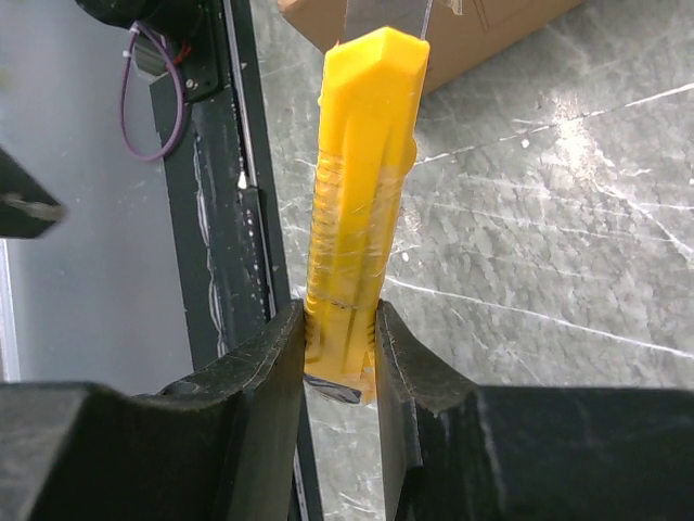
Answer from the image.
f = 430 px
Of the spot at pixel <484, 286> and the spot at pixel <307, 65>, the one farther from the camera is the spot at pixel <307, 65>.
From the viewpoint of this photo, the spot at pixel <235, 248> is 19.1 inches away.
Along the camera's viewing axis, the spot at pixel <313, 112> is 17.6 inches out.
